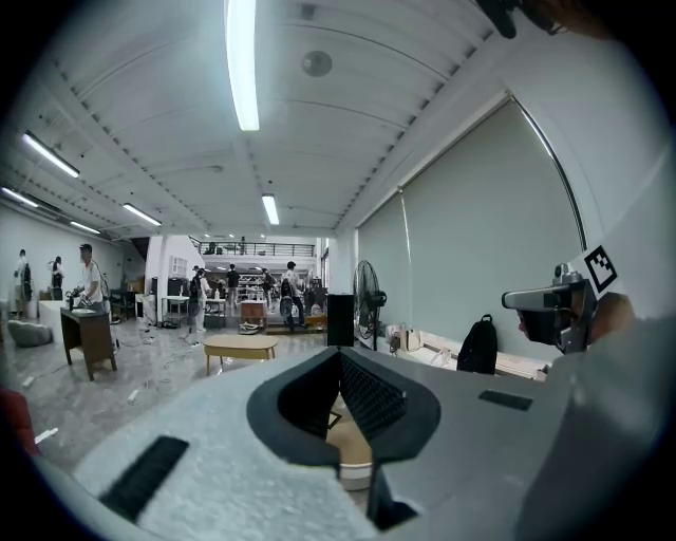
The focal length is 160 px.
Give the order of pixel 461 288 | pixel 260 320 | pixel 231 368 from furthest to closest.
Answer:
pixel 260 320
pixel 231 368
pixel 461 288

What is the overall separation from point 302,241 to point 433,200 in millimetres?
4769

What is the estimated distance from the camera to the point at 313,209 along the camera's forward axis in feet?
11.48

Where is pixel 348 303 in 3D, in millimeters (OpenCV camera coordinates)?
(160, 528, 2317)

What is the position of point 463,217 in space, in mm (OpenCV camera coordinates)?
(1179, -478, 1229)

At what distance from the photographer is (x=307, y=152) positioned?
181.7 cm

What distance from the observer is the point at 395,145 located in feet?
5.46

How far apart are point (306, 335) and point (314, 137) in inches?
148.38

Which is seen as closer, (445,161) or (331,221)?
(445,161)

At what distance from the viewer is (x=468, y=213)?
1.17 m

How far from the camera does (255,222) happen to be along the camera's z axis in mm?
3998

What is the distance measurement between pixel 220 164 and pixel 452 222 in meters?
3.05

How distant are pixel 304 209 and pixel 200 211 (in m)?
2.58

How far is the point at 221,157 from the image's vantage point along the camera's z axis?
163.7 cm

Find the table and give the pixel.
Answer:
(353,449)

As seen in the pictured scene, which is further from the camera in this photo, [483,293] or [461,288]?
[461,288]

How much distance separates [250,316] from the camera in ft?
12.15

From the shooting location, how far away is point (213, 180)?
2.06 metres
